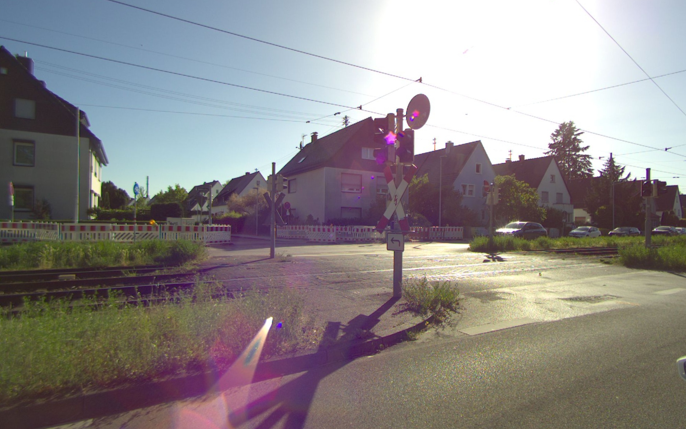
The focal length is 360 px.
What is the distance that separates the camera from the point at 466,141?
147ft

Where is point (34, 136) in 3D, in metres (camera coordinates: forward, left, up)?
(23.14, 19.70, 4.76)

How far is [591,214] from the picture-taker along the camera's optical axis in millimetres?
53742

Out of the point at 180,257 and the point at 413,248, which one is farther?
the point at 413,248

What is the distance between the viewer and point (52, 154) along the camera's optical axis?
23.6 m

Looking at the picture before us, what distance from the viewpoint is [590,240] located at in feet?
79.8

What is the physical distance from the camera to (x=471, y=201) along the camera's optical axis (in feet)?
144

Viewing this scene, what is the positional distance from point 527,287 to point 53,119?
94.6ft

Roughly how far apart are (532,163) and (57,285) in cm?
5749

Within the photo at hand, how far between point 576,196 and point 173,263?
216 feet

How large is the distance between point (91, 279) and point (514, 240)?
19.8m

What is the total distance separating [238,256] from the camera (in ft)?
40.3

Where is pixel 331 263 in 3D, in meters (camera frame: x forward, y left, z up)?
(10.58, 0.33, -1.37)

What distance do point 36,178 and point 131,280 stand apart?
21154mm

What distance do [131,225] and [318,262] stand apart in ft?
39.3

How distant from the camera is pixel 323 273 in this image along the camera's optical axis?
8670mm

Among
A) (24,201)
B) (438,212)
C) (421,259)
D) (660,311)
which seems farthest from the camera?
(438,212)

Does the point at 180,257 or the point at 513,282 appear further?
the point at 180,257

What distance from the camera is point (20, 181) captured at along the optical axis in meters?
22.7

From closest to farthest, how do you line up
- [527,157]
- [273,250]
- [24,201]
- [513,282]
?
[513,282]
[273,250]
[24,201]
[527,157]

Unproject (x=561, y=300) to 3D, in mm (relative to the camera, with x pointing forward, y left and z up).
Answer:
(6610, -3996, -1505)

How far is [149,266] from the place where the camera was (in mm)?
10102

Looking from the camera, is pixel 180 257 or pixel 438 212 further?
pixel 438 212
